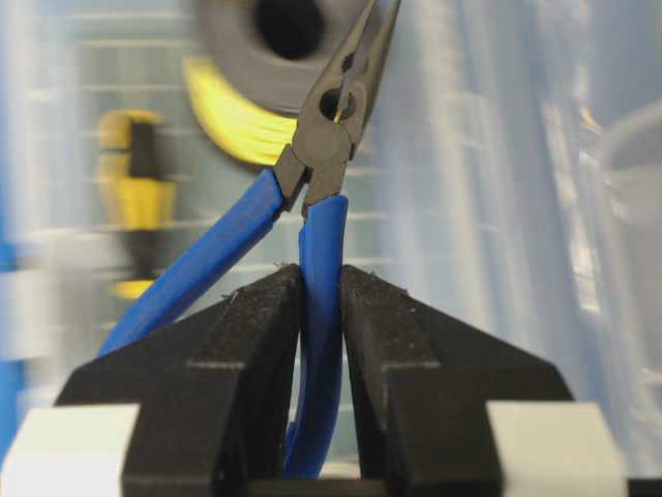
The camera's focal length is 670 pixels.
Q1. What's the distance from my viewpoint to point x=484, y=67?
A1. 372 millimetres

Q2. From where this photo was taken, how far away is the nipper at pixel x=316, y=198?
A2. 142 millimetres

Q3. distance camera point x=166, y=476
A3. 77 millimetres

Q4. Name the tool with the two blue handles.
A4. Needle-nose pliers

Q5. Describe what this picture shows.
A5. A black gripper holds a pair of blue-handled needle-nose pliers above a blurry bin containing a yellow and black object and a grey and yellow round item.

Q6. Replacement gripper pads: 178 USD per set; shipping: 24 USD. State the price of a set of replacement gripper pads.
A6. A set of replacement gripper pads costs 178 USD.

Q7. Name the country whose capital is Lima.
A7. Peru

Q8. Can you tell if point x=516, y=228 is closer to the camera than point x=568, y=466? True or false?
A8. false

